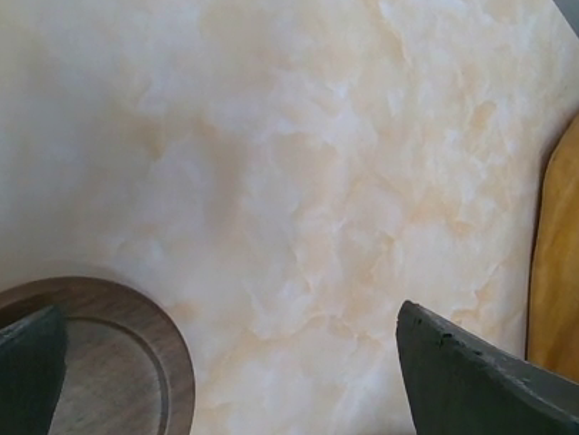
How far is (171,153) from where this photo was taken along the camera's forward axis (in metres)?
0.169

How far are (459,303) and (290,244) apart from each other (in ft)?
0.426

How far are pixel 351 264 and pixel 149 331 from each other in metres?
0.097

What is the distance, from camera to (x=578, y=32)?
0.354 metres

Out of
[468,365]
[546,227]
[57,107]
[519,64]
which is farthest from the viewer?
[546,227]

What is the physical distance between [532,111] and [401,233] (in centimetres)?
12.0

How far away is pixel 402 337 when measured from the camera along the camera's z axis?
145mm

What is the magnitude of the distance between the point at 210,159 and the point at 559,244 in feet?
0.806

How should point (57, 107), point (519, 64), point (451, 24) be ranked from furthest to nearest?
1. point (519, 64)
2. point (451, 24)
3. point (57, 107)

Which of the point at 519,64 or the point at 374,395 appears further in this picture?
the point at 519,64

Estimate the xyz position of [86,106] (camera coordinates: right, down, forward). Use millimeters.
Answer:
(-55, -30, 149)

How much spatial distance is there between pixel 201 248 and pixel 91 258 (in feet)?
0.124

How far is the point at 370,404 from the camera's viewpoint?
0.260m

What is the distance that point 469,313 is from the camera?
30.6 cm

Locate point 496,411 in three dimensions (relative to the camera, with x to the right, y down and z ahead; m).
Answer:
(0.034, 0.032, 0.093)

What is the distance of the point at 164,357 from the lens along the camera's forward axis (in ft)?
0.566

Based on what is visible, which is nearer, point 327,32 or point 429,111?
point 327,32

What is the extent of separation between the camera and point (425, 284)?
273 millimetres

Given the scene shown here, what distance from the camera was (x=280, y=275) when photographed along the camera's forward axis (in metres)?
0.208

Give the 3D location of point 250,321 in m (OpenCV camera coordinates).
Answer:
(-0.014, 0.038, 0.202)

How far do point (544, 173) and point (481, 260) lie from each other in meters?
0.073

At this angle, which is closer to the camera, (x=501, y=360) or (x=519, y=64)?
(x=501, y=360)

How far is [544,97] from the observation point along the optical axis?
32.0cm
